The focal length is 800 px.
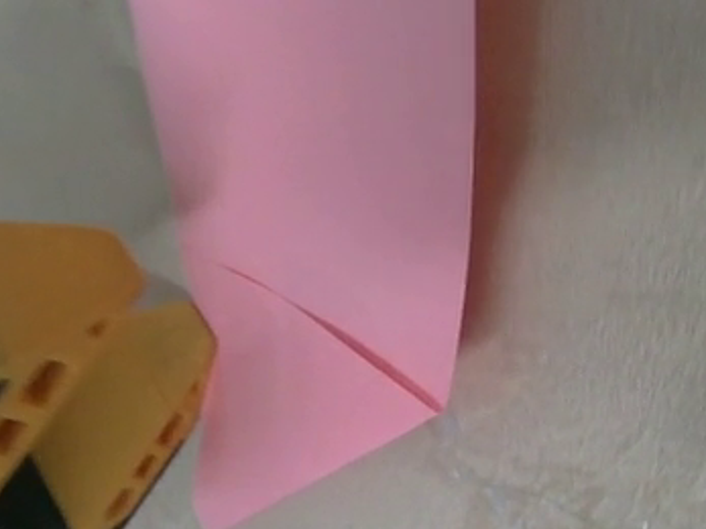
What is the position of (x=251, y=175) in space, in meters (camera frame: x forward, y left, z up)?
(0.169, 0.021, 0.018)

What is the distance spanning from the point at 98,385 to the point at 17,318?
0.07 metres

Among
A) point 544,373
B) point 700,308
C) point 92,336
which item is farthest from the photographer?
point 92,336

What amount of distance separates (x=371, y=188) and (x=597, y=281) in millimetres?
46

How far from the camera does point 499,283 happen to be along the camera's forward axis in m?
0.13

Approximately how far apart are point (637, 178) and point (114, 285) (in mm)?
98

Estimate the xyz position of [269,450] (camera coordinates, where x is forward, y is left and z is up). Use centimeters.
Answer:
(19.5, 2.1, -4.6)

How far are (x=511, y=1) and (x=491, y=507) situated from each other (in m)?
0.09

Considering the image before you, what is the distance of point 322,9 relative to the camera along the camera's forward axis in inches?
5.63

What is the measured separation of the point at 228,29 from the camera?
0.527ft

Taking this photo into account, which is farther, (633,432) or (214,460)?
(214,460)

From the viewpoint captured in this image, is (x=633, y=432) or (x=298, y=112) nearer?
(x=633, y=432)

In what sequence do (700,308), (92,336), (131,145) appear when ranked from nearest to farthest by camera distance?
(700,308) < (92,336) < (131,145)

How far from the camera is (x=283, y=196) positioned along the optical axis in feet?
0.54

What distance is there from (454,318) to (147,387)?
3.86 inches

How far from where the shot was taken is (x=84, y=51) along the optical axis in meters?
0.22

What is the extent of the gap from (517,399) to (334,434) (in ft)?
0.17

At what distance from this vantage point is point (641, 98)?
0.10m

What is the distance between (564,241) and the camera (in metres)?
0.12

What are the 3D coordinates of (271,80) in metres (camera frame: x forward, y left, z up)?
(0.156, 0.015, 0.034)

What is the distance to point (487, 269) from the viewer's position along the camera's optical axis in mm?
132

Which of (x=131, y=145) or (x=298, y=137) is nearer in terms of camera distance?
(x=298, y=137)

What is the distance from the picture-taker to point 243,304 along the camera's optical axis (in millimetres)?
187
